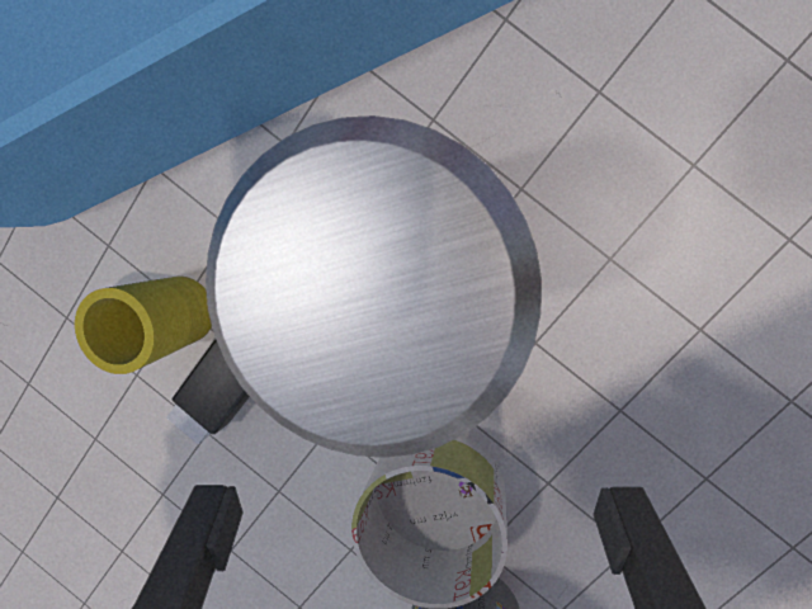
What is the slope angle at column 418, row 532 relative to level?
0°.
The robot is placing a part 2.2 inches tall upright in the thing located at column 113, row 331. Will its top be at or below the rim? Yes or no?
No.
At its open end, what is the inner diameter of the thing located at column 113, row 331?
1.0 inches.
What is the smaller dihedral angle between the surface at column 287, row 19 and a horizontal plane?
90°.
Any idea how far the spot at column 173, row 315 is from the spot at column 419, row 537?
5.5 inches.
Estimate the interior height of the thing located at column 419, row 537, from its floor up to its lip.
1.2 inches.
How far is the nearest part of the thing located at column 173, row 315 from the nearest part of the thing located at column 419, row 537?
3.7 inches.
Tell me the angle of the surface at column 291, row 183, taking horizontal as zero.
0°.
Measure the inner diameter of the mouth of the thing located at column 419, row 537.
2.2 inches.
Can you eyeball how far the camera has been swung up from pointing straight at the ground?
14°.
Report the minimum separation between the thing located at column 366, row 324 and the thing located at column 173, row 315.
3.1 inches.
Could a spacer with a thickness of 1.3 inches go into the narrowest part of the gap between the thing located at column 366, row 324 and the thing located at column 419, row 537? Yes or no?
Yes.
